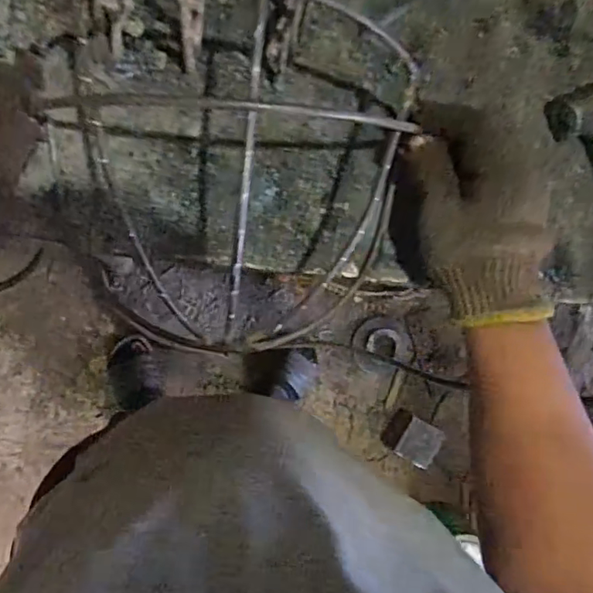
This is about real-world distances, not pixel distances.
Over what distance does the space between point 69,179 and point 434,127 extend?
0.233 metres

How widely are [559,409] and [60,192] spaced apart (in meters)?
0.344

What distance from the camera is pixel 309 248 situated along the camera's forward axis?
39.6cm

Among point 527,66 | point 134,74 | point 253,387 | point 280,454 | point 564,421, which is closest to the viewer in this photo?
point 280,454

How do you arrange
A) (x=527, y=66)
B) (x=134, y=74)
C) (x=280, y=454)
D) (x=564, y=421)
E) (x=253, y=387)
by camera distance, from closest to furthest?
(x=280, y=454)
(x=564, y=421)
(x=134, y=74)
(x=527, y=66)
(x=253, y=387)

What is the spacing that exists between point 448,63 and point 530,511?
320mm

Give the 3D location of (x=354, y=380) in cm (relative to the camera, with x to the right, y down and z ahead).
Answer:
(14.1, 21.2, 131.9)

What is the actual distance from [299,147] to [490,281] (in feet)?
0.536

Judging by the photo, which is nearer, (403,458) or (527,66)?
(527,66)

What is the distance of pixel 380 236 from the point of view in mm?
408

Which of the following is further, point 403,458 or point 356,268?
point 403,458

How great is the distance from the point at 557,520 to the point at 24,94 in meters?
0.390

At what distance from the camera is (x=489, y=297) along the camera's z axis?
353 mm

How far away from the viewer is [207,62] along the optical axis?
1.285 feet

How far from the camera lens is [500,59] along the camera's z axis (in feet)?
1.434

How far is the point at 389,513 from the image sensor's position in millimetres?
310

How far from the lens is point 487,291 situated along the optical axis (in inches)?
13.91

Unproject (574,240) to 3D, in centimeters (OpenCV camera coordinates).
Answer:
(21.8, -4.0, 44.5)

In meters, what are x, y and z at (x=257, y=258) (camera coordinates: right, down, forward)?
(-0.028, -0.024, 0.387)

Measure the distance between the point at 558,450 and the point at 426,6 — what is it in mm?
322

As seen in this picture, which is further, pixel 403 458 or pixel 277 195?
pixel 403 458

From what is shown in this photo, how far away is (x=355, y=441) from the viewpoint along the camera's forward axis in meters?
1.287

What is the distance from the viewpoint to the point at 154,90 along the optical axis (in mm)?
382
